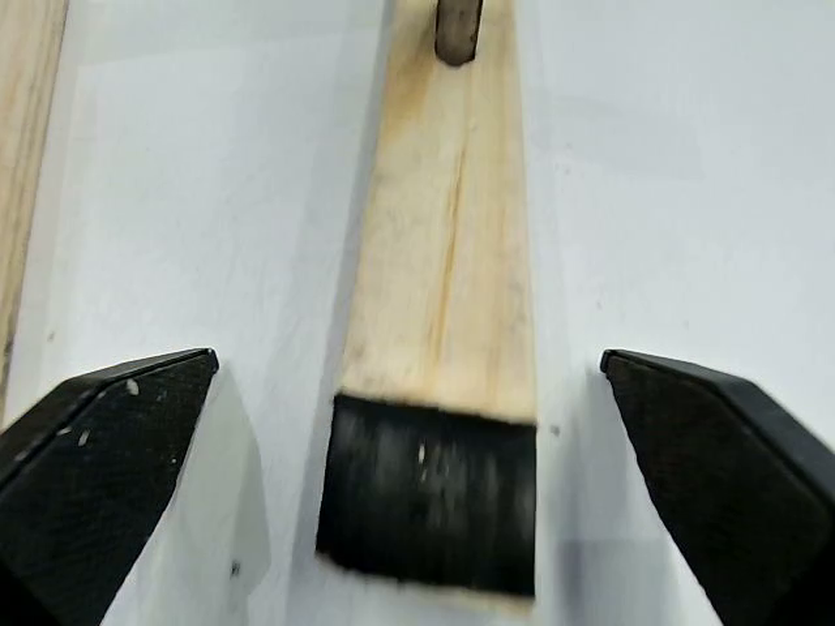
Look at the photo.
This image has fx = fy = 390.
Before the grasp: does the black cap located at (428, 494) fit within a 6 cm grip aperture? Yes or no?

yes

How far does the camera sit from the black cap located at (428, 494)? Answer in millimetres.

approximately 78 mm

